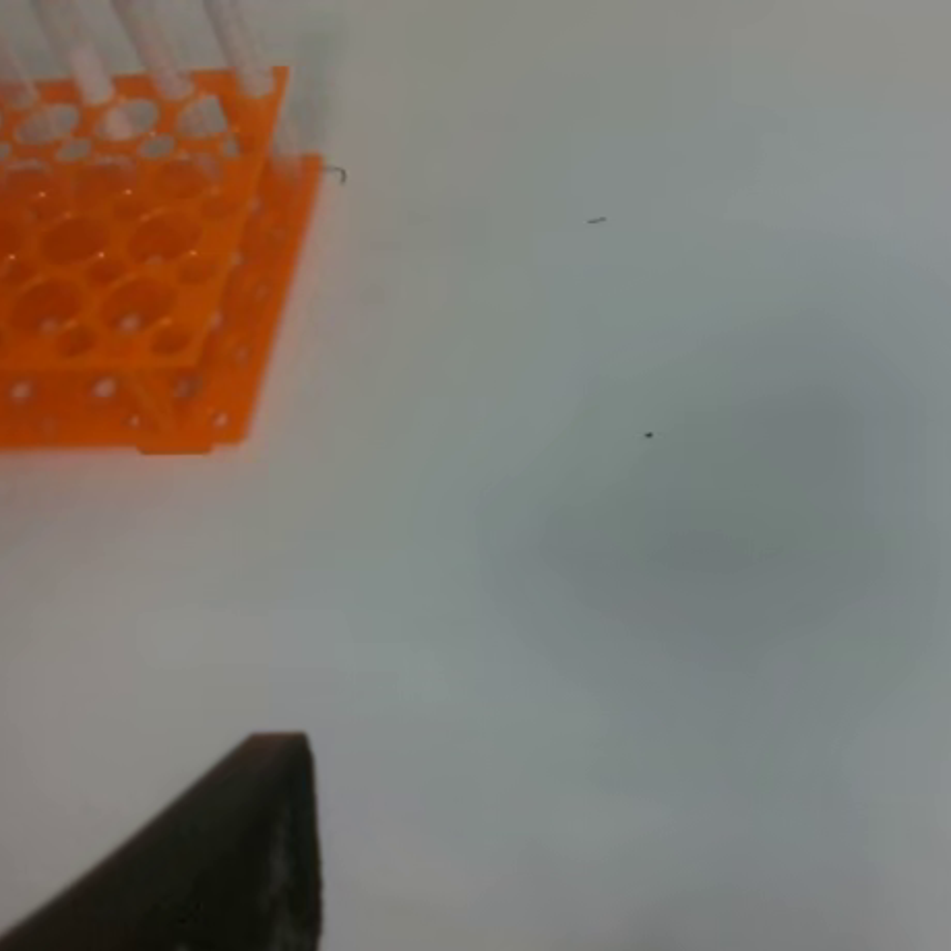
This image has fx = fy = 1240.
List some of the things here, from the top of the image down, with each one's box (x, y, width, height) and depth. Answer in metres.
- clear plastic test tube: [33, 0, 101, 141]; 0.499 m
- clear plastic test tube: [205, 0, 95, 172]; 0.493 m

